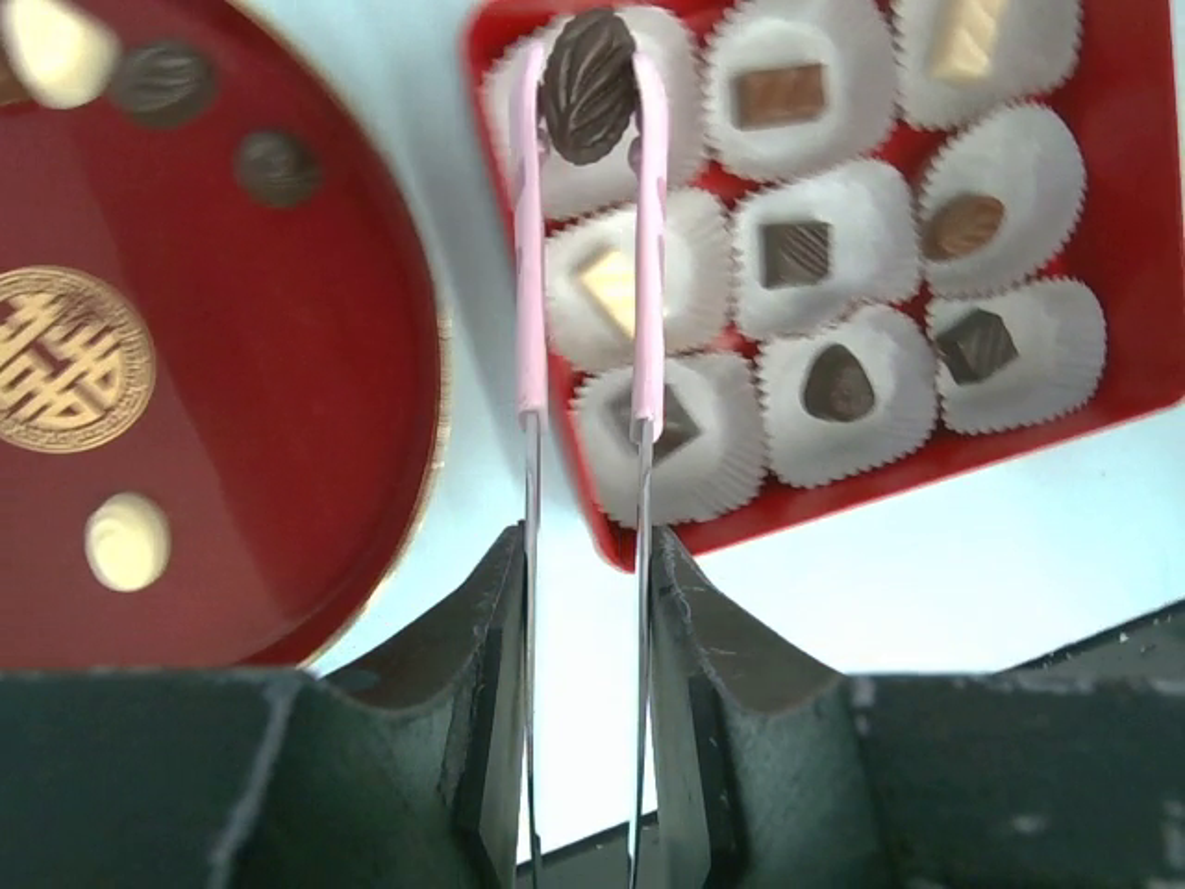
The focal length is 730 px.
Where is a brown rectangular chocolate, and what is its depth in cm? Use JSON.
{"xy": [774, 97], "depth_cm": 28.4}
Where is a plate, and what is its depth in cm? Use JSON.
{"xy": [224, 343], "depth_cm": 28.4}
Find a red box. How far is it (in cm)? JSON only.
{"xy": [1117, 102], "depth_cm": 28.1}
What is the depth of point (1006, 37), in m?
0.293
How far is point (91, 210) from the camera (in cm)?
26.8
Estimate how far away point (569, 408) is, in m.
0.289
